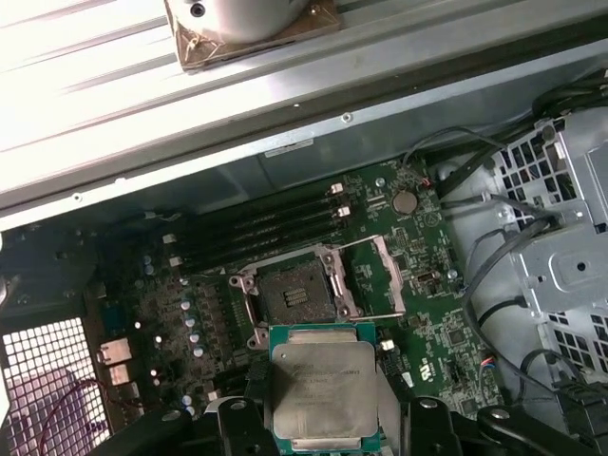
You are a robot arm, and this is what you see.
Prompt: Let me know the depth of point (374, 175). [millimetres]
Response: ~331 mm.

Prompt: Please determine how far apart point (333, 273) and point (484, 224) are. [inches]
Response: ~5.7 in.

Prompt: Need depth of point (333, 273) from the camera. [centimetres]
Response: ~31.8 cm.

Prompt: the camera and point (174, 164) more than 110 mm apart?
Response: Yes.

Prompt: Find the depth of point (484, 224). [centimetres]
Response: ~34.0 cm.

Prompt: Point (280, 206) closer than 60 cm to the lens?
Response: Yes.

